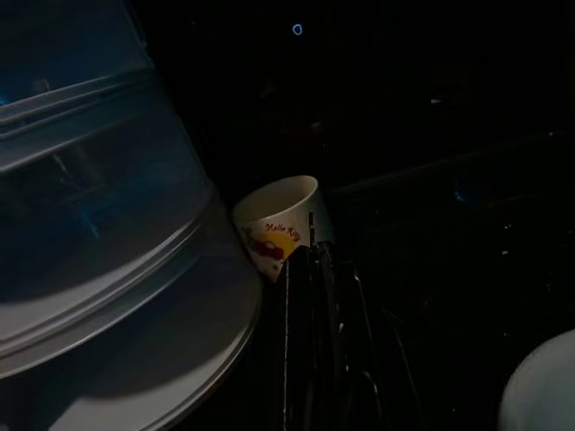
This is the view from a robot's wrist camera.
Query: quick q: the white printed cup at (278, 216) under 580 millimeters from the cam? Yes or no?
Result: yes
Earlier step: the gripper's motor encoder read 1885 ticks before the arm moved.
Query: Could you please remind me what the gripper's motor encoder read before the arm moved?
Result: The gripper's motor encoder read 1885 ticks before the arm moved.
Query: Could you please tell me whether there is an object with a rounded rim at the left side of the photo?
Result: Yes, there is.
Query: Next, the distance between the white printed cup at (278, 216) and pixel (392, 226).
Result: ~138 millimeters
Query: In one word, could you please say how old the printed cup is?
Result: Unknown
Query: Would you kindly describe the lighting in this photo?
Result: Very dark and dim
